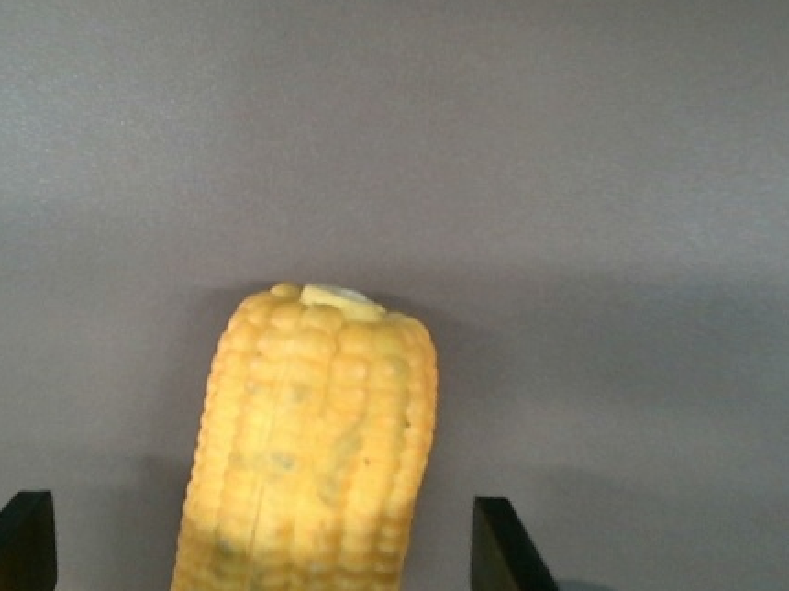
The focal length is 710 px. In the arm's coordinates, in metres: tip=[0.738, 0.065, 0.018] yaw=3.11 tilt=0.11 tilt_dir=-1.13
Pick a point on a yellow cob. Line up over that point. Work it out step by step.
Yellow cob: at (318, 417)
Going straight down, the gripper lands at: (269, 512)
Offset right in the image ~ 0.013 m
Offset up in the image ~ 0.028 m
Image right, in the arm's axes = (cos(yaw), sin(yaw)) = (cos(3.11), sin(3.11)) = (-1.000, 0.032)
Image up, in the arm's axes = (-sin(yaw), cos(yaw)) = (-0.032, -1.000)
Move = offset right * image right + offset up * image up = 0.013 * (-1.000, 0.032) + 0.028 * (-0.032, -1.000) = (-0.014, -0.028) m
New position = tip + move = (0.738, 0.065) + (-0.014, -0.028) = (0.724, 0.037) m
Distance to move = sqrt((-0.014)**2 + (-0.028)**2) = 0.031 m
Lined up to begin with (within 0.02 m)? 0.031 >= 0.02, so no
